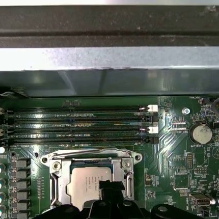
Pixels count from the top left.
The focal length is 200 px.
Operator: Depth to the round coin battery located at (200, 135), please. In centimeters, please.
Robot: 20.7 cm
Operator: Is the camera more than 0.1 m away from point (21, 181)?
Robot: Yes
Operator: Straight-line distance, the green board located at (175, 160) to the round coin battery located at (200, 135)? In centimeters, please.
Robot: 3.6 cm
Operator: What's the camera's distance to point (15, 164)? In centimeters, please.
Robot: 19.6 cm
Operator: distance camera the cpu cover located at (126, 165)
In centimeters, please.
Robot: 20.0 cm
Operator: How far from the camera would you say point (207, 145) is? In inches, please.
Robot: 8.4 in
